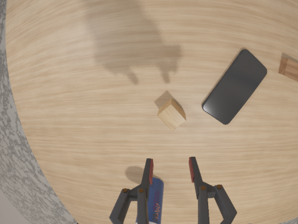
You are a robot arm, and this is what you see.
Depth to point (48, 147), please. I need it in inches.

15.2 inches

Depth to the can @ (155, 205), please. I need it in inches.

11.0 inches

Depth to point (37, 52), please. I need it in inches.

11.2 inches

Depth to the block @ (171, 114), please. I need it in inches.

10.1 inches

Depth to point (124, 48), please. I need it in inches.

10.3 inches

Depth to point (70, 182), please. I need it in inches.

16.9 inches

